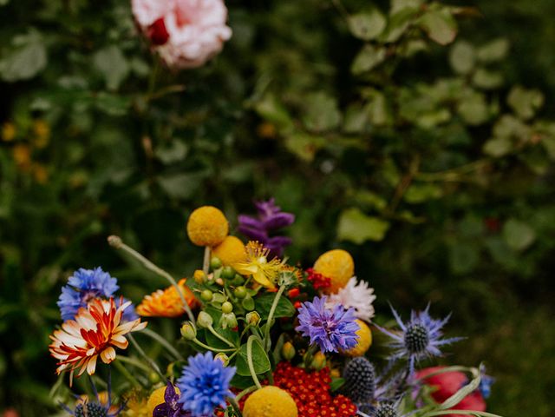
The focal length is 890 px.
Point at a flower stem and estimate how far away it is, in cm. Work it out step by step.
Position in the image: (153, 269)
Edge pixels: (112, 235), (195, 321)
Size in the image = sqrt((195 - 112)^2 + (321 - 235)^2) = 120 px
Physical size: about 8.5 cm
Depth = focal length * physical size / size in the image = 890 * 8.5 / 120 = 63.0 cm
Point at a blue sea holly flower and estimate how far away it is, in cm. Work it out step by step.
Position in the image: (418, 337)
Edge pixels: (391, 347), (448, 319)
Size in the image = sqrt((448 - 391)^2 + (347 - 319)^2) = 64 px
Physical size: about 4.5 cm
Depth = focal length * physical size / size in the image = 890 * 4.5 / 64 = 62.6 cm
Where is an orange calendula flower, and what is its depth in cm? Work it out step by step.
Position in the image: (92, 336)
Edge pixels: (58, 360), (130, 303)
Size in the image = sqrt((130 - 58)^2 + (360 - 303)^2) = 92 px
Physical size: about 5.9 cm
Depth = focal length * physical size / size in the image = 890 * 5.9 / 92 = 57.1 cm
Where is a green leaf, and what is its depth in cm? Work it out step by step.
Position in the image: (361, 227)
Edge pixels: (338, 224), (387, 230)
Size in the image = sqrt((387 - 338)^2 + (230 - 224)^2) = 49 px
Physical size: about 4.9 cm
Depth = focal length * physical size / size in the image = 890 * 4.9 / 49 = 89.0 cm
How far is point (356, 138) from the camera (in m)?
0.95
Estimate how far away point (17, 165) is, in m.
1.23
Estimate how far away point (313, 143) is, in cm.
93.5
